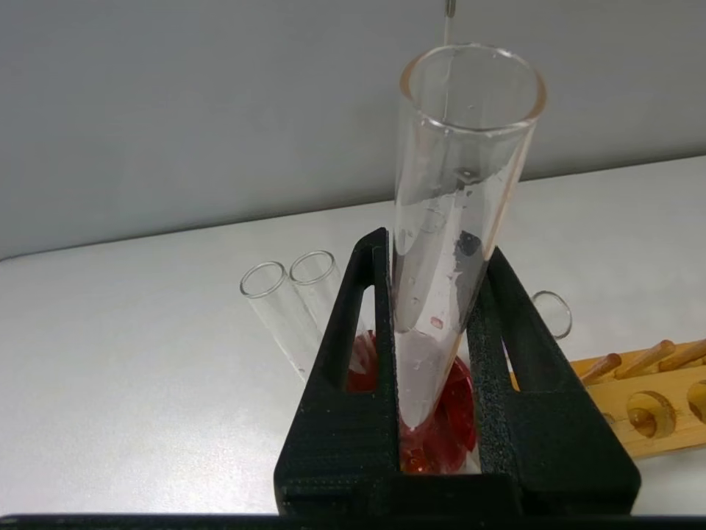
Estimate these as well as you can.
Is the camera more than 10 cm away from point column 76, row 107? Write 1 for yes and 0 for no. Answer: 1
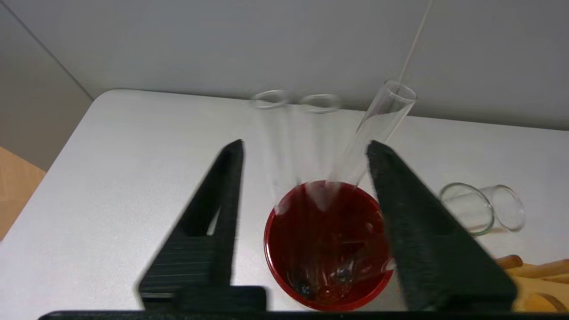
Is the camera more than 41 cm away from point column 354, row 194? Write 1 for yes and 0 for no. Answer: 0
